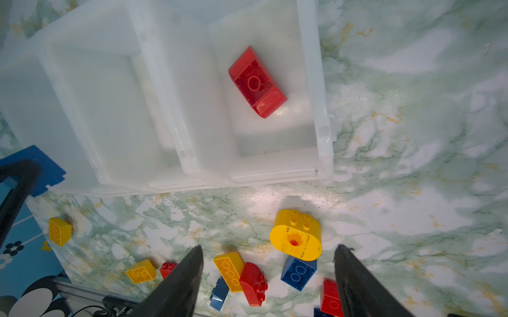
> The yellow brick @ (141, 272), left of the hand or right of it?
left
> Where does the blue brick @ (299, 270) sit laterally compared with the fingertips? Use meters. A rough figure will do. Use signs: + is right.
0.04
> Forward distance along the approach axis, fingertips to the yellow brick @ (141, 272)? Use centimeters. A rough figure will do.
15
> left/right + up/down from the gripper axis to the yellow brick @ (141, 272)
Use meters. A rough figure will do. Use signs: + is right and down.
[-0.24, 0.26]
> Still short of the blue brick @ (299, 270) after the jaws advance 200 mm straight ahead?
no
